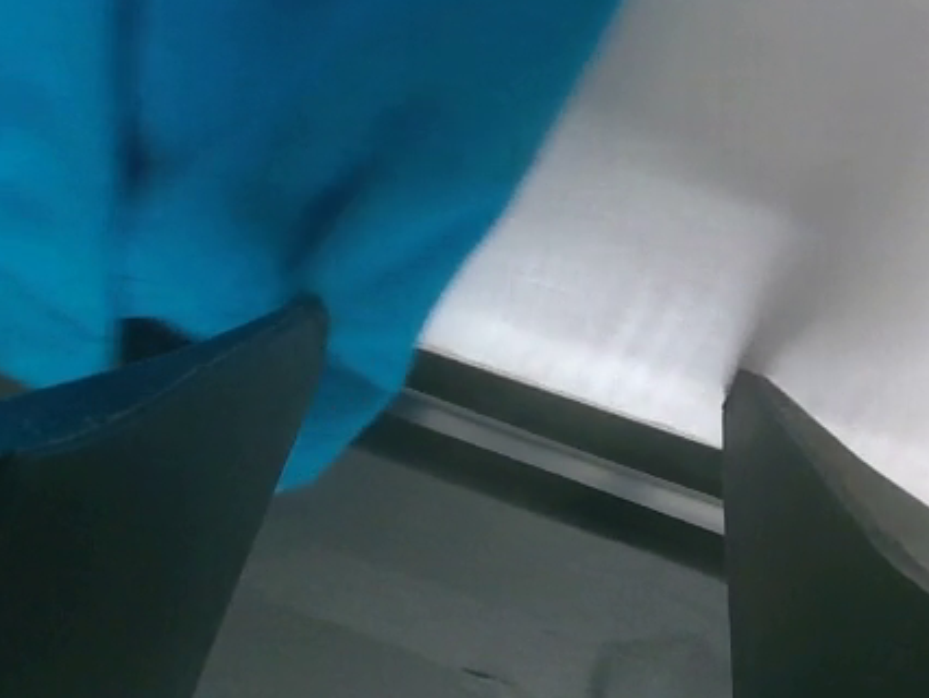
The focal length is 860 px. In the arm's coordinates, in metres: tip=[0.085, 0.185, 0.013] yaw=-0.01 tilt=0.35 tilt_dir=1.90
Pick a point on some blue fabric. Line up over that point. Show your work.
Blue fabric: pixel (227, 14)
Spot straight below the gripper: (557, 302)
Offset right in the image ≈ -0.050 m
Offset up in the image ≈ 0.058 m
Image right, in the arm's axes = (cos(yaw), sin(yaw)) = (cos(-0.01), sin(-0.01)) = (1.000, -0.010)
Image up, in the arm's axes = (-sin(yaw), cos(yaw)) = (0.010, 1.000)
Move = offset right × image right + offset up × image up = -0.050 × (1.000, -0.010) + 0.058 × (0.010, 1.000) = (-0.049, 0.059) m
Target = tip + move = (0.085, 0.185) + (-0.049, 0.059) = (0.036, 0.244) m
Length of the move = √((-0.049)² + 0.059²) = 0.077 m
Lined up before moving (within 0.02 m)? 0.077 ≥ 0.02, so no
